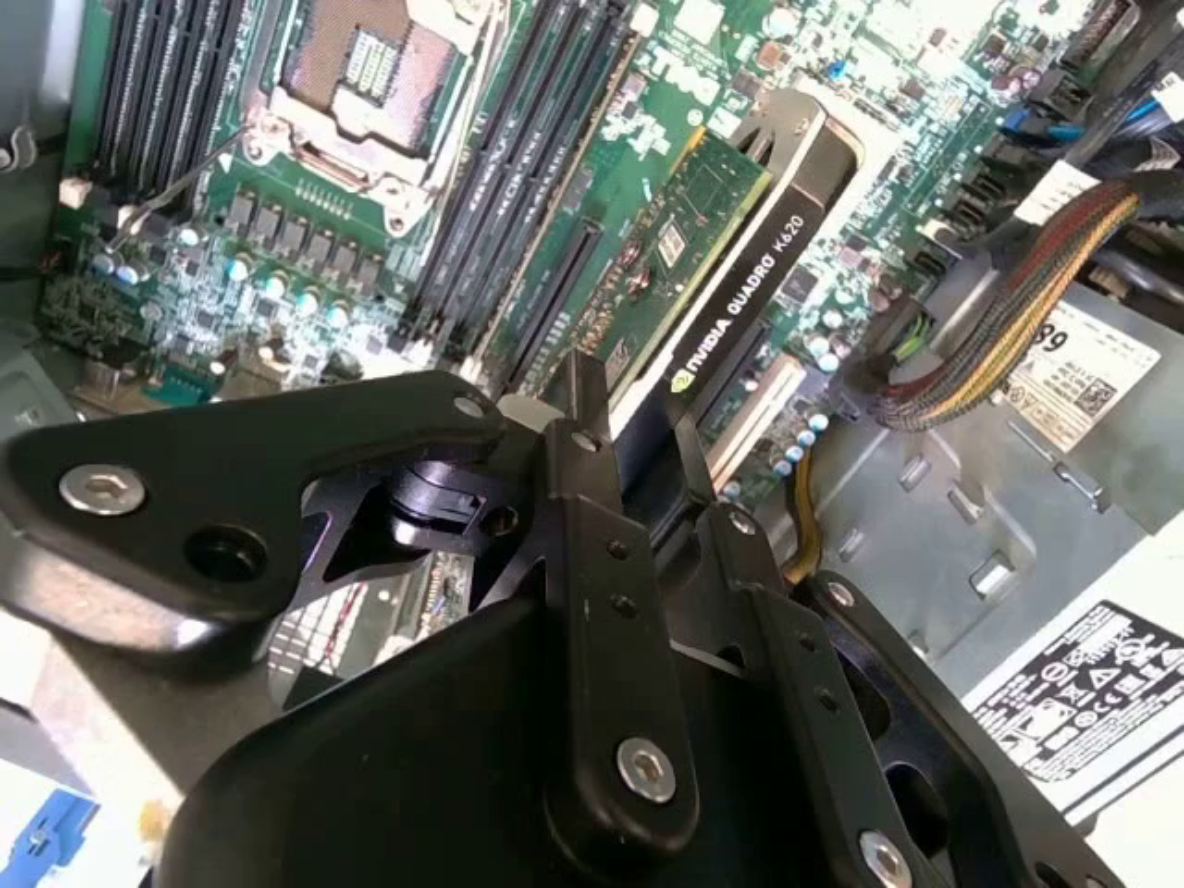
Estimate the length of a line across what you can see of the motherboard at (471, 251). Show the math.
Physical size ≈ 35.3 cm
Endpoints: (54, 251), (940, 251)
Apparent size = 940 − 54 = 886 px
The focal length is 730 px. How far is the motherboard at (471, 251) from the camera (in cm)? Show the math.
Distance from the camera = focal length × physical size / apparent size = 730 × 35.3 / 886 = 29.1 cm
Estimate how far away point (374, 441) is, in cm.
9.4
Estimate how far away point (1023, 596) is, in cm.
21.2
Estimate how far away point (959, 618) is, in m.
0.23
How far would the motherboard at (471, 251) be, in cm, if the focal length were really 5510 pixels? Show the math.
Distance from the camera = focal length × physical size / apparent size = 5510 × 35.3 / 886 = 219.5 cm
